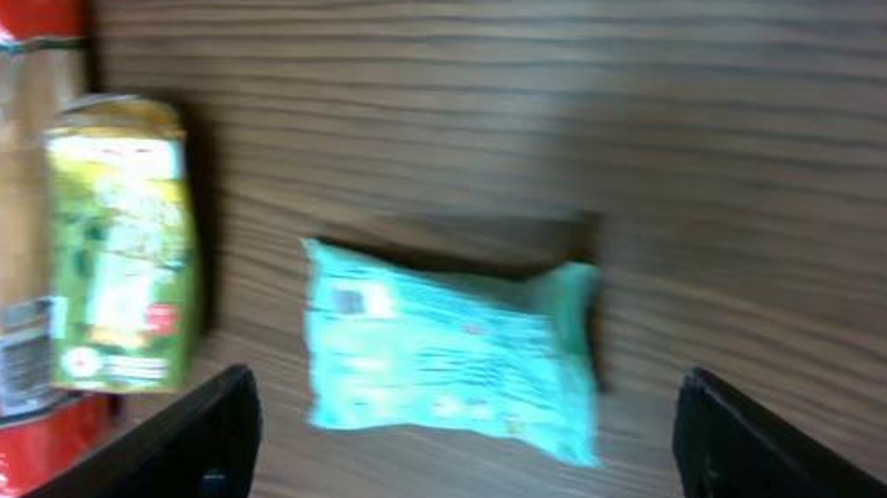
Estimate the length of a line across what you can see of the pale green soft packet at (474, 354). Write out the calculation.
Physical span ≈ 12.2 cm
Edge pixels: (307, 340), (589, 365)
Span in pixels = √((589 − 307)² + (365 − 340)²) = 283 px
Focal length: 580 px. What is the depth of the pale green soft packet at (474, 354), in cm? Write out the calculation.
Distance = focal length × physical span ÷ span in pixels = 580 × 12.2 ÷ 283 = 25.0 cm
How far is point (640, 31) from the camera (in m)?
0.21
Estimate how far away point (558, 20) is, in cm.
21.3
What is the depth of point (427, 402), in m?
0.24
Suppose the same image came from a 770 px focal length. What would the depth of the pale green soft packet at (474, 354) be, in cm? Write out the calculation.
Distance = focal length × physical span ÷ span in pixels = 770 × 12.2 ÷ 283 = 33.2 cm
